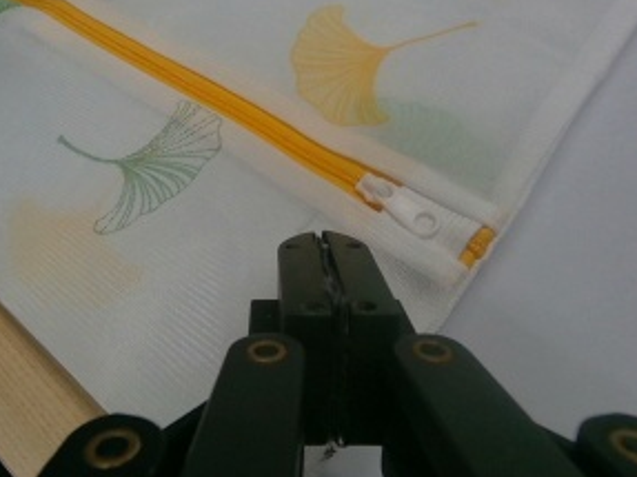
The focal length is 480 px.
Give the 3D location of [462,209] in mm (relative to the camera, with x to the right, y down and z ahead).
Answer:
(40, -8, 138)

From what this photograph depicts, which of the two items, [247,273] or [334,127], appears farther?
[334,127]

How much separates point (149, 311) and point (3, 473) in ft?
0.247

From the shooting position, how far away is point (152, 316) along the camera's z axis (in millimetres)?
130

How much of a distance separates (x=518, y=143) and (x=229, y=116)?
90mm

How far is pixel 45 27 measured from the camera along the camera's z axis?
19.0cm

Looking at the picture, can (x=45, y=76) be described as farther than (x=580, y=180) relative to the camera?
Yes

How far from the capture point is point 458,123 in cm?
15.2

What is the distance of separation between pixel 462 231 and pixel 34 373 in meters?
0.142

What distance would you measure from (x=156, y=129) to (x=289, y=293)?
0.104 meters

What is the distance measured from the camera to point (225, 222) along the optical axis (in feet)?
0.464

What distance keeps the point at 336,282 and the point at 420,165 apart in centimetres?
7.2

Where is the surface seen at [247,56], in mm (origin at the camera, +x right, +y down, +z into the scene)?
(-26, -65, 172)

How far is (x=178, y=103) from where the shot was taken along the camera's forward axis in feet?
0.539

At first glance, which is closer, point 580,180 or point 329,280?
point 329,280

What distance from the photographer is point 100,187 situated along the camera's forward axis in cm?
15.1

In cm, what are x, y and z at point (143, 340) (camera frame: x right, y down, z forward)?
(-4.8, 2.8, 12.7)

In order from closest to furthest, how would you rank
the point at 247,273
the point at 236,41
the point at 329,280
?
1. the point at 329,280
2. the point at 247,273
3. the point at 236,41

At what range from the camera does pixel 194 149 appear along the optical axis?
0.506ft

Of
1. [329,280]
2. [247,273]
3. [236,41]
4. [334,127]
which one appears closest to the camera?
[329,280]

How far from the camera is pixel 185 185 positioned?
148 millimetres

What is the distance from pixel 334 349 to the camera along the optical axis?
77 millimetres

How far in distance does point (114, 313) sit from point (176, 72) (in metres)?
0.091
